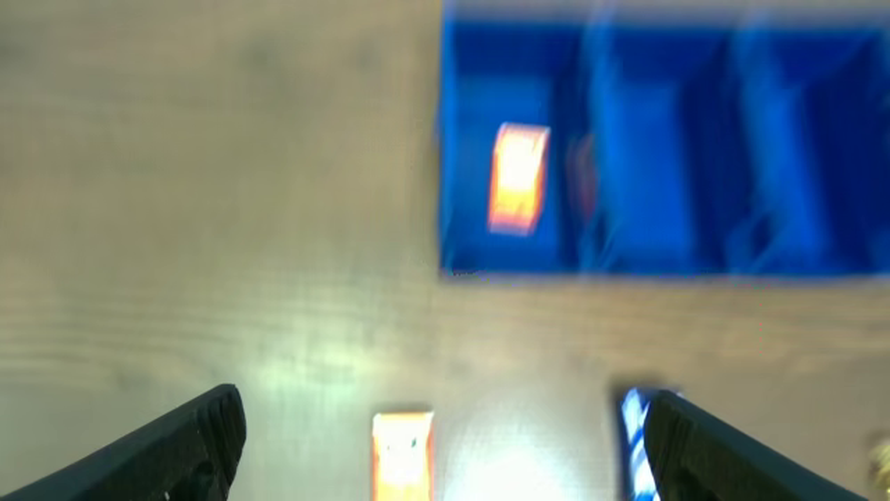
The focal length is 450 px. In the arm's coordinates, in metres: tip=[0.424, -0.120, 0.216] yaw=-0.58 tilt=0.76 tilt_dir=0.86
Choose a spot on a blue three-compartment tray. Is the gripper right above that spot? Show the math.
Blue three-compartment tray: at (718, 162)
Where the gripper would land: (413, 391)
Gap right in the image ≈ 0.199 m
Gap up in the image ≈ 0.157 m
Image right, in the arm's axes = (cos(yaw), sin(yaw)) = (cos(-0.58), sin(-0.58)) = (0.836, -0.548)
Image up, in the arm's axes = (-sin(yaw), cos(yaw)) = (0.548, 0.836)
Move = gap right × image right + gap up × image up = 0.199 × (0.836, -0.548) + 0.157 × (0.548, 0.836) = (0.252, 0.022) m
Goal = tip + move = (0.424, -0.120) + (0.252, 0.022) = (0.676, -0.098) m
Distance to move = √(0.252² + 0.022²) = 0.253 m
Lined up (within 0.02 m)? 0.253 ≥ 0.02, so no
